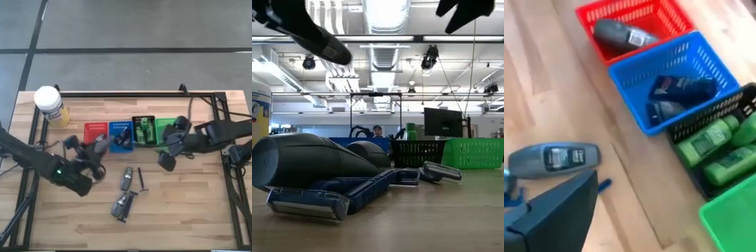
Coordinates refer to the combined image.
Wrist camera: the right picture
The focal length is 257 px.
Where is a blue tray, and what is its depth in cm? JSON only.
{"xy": [712, 63], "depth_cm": 38.4}
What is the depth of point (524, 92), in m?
0.393
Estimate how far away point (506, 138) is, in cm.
36.5
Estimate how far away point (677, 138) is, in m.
0.374
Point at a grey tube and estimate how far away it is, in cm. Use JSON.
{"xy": [619, 33], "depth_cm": 39.1}
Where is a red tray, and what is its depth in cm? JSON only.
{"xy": [645, 12], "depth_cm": 44.8}
